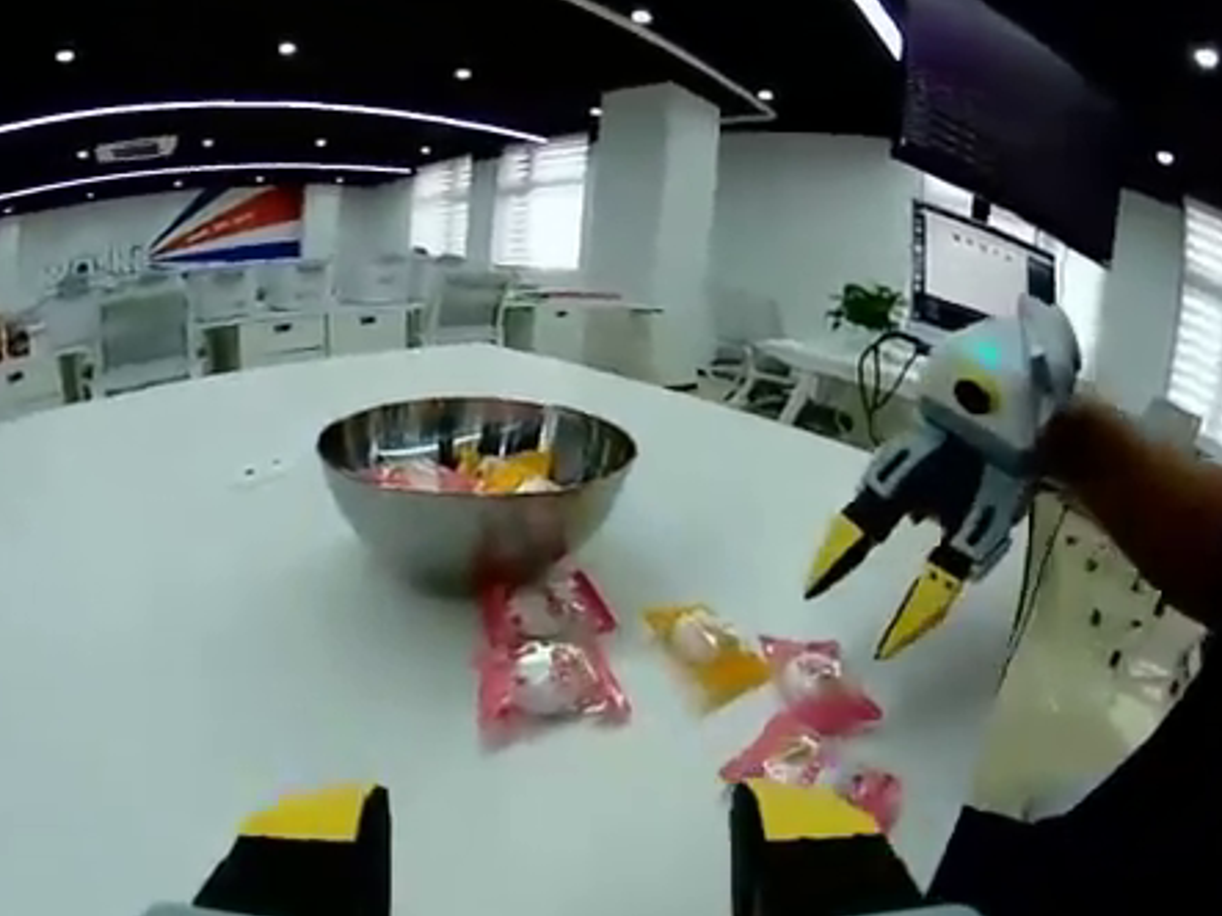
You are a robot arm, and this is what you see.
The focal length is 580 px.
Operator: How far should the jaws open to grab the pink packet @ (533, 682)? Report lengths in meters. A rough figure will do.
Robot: Around 0.04 meters across.
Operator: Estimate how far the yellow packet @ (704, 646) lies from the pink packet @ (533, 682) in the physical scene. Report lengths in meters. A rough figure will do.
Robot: That's roughly 0.10 meters.
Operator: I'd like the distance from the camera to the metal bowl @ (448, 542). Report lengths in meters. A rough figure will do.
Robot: Maybe 0.29 meters.
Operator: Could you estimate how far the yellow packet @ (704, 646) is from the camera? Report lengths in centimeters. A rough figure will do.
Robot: Around 30 centimeters.
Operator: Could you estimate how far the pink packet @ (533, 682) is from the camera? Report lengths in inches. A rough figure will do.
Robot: That's 10 inches.
